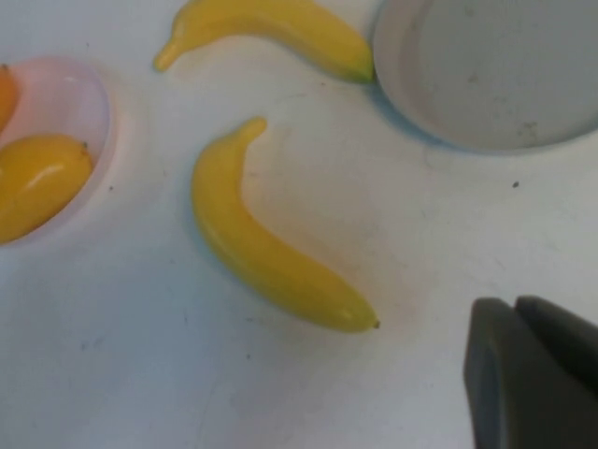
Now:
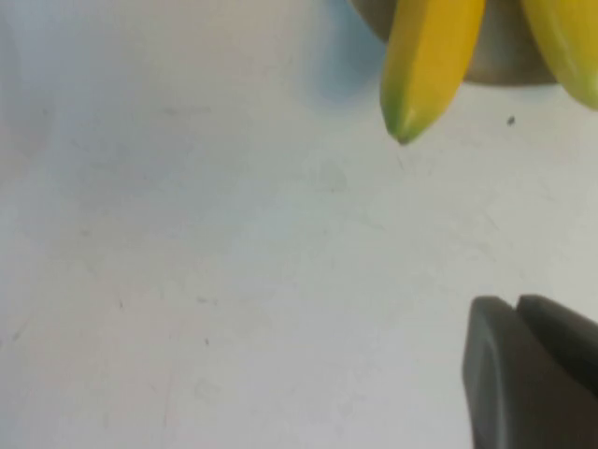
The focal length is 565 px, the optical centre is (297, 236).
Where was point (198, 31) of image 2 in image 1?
[297, 105]
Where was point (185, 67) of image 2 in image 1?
[283, 128]
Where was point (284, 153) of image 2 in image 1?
[347, 187]
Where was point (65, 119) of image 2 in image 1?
[193, 160]
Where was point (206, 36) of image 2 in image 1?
[302, 108]
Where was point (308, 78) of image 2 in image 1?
[373, 135]
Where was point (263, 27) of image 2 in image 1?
[344, 103]
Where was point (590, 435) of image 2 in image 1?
on the gripper
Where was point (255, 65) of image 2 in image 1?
[334, 127]
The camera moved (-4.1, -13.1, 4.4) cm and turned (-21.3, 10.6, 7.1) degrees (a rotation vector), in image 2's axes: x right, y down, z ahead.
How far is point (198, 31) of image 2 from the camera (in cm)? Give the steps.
In image 1: (297, 105)
Lens distortion: small
Corrected for the turn = (297, 105) rotated by (21.3, -10.6, -7.1) degrees = (146, -148)
Parallax in y = -148 − 31 = -179 px
Pixels from centre = -148 − 236 = -384 px
Depth = (focal length × move down − pixels from centre × move ahead) / parallax = (565 × (-13.1) − (-384) × 4.4) / (-179) = (-7401.5 − (-1689.6)) / (-179) = -5711.9 / (-179) = 31.9 cm
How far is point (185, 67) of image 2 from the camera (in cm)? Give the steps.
In image 1: (283, 128)
Lens distortion: small
Corrected for the turn = (283, 128) rotated by (21.3, -10.6, -7.1) degrees = (134, -115)
Parallax in y = -115 − 67 = -182 px
Pixels from centre = -115 − 236 = -351 px
Depth = (focal length × move down − pixels from centre × move ahead) / parallax = (565 × (-13.1) − (-351) × 4.4) / (-182) = (-7401.5 − (-1544.4)) / (-182) = -5857.1 / (-182) = 32.2 cm
